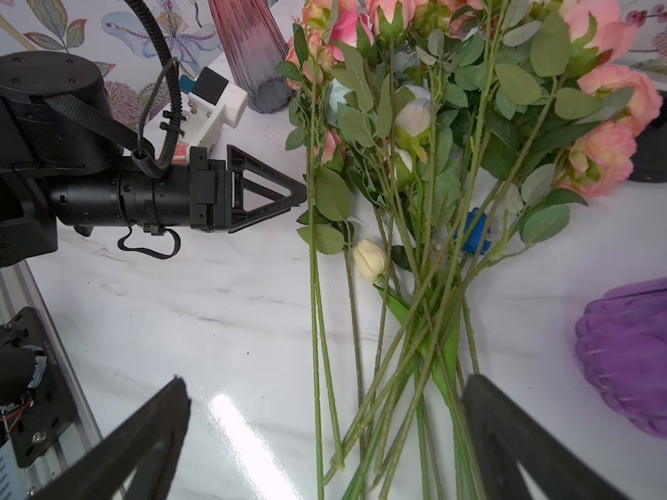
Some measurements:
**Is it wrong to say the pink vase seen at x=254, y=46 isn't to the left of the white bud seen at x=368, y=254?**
yes

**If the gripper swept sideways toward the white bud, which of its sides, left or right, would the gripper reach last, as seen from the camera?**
right

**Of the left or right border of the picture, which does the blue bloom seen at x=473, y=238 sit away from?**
left

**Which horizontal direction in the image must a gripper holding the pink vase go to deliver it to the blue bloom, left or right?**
right

